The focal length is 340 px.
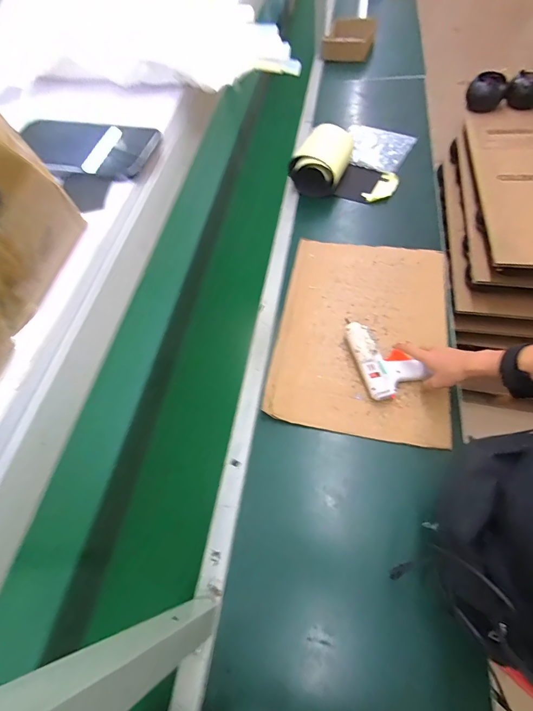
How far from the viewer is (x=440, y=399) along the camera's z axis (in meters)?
0.672

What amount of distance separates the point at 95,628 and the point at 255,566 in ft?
0.905

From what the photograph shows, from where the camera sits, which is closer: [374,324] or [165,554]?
[165,554]

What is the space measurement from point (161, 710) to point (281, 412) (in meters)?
0.461

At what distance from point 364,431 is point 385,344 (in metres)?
0.201

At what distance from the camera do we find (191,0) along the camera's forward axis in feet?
1.278

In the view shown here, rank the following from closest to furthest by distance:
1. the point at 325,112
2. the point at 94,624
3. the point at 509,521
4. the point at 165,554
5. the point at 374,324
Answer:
the point at 509,521, the point at 94,624, the point at 165,554, the point at 374,324, the point at 325,112

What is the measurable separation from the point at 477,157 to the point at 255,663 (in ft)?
4.838

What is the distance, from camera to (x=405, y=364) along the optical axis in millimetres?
685

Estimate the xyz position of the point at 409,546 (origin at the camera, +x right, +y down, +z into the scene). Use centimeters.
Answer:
(23.8, 31.7, 56.7)

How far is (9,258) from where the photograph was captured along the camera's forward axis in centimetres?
18.9

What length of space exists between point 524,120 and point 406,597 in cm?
155.7

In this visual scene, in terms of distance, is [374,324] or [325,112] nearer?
[374,324]

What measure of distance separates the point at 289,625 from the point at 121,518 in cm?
34.4

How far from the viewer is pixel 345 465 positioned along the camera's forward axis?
63.1cm

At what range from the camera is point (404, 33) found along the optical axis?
1350mm

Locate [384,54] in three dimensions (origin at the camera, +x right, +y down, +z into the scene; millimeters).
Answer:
(462, -1175, 1332)

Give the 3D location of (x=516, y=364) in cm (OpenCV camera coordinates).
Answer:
(34.8, 1.3, 47.4)

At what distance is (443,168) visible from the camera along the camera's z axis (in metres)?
1.465

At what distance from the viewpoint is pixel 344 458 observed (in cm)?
63.7

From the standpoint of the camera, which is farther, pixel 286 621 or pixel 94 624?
pixel 286 621

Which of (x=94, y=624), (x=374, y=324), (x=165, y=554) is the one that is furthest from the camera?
(x=374, y=324)

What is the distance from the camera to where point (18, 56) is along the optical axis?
63.5 cm
